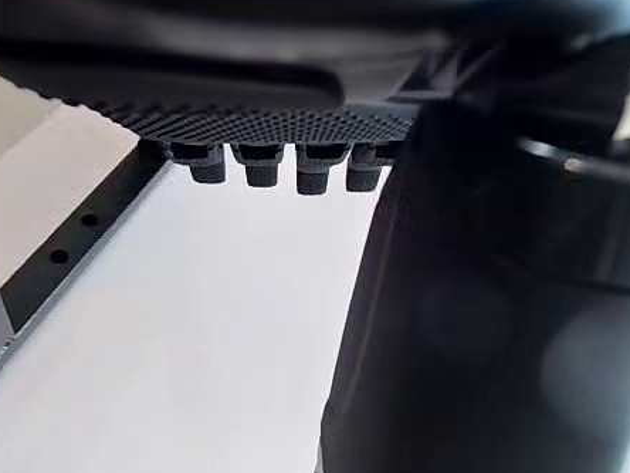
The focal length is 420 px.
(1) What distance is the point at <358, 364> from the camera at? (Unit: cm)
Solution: 6.4
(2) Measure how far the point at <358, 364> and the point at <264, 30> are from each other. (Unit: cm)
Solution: 4.7
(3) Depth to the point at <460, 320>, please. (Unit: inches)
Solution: 2.1
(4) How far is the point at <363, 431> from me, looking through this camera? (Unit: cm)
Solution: 6.3
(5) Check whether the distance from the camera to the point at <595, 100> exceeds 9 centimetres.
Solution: no
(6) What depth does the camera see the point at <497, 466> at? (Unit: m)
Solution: 0.054
